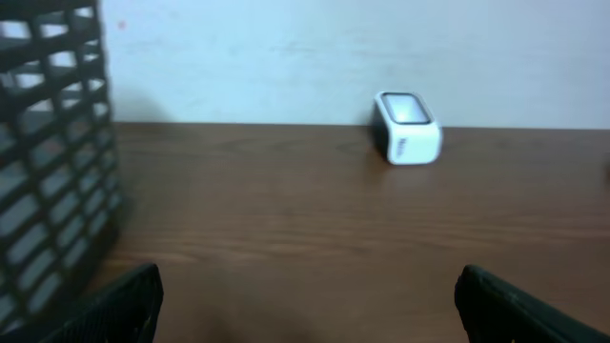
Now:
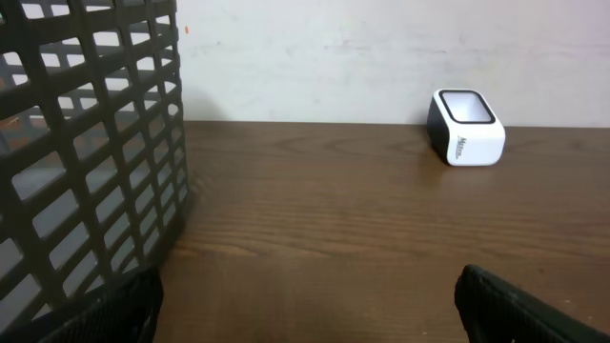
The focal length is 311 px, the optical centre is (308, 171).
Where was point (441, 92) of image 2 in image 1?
[383, 95]
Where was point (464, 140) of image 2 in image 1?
[404, 140]
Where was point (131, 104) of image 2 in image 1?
[44, 102]
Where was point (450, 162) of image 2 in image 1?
[391, 161]
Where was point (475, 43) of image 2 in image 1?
[412, 49]
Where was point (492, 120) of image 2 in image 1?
[429, 121]
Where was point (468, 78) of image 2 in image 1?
[406, 80]
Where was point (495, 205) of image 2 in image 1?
[431, 200]
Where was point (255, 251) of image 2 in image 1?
[197, 256]
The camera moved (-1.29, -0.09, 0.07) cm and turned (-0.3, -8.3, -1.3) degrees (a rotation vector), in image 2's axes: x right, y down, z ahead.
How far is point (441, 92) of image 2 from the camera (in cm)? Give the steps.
Match in image 1: (383, 95)
Lens distortion: small
Without the rotation = (383, 95) rotated by (0.3, 8.3, 1.3) degrees = (435, 92)
Parallax in x = 435 - 441 = -6 px, too small to triangulate
Depth ≈ 51.4 cm
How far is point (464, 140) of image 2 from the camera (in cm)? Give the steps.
Match in image 1: (404, 140)
Lens distortion: small
Without the rotation = (404, 140) rotated by (0.3, 8.3, 1.3) degrees = (457, 139)
Parallax in x = 457 - 464 = -7 px, too small to triangulate
Depth ≈ 46.2 cm
